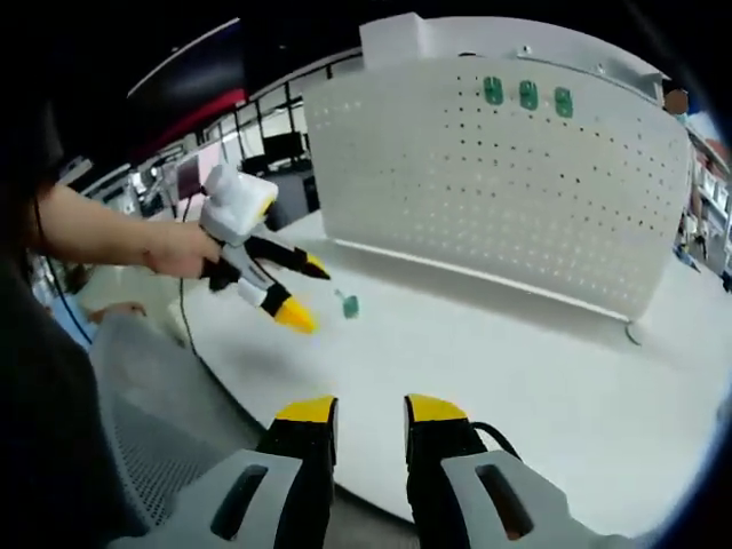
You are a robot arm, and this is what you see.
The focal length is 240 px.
Q: in the picture how much farther away the point at column 462, row 305 is than the point at column 373, row 462
No need to be exact.
A: Around 17 cm, I think.
Q: Estimate the distance that separates the hook at column 350, row 305 and the pegboard at column 515, row 195. No need to be exact.
A: The distance is about 30 cm.
Q: Measure how far the point at column 229, row 185 and the point at column 301, row 201 are from each other. No need to be exact.
A: Looks like 223 cm.
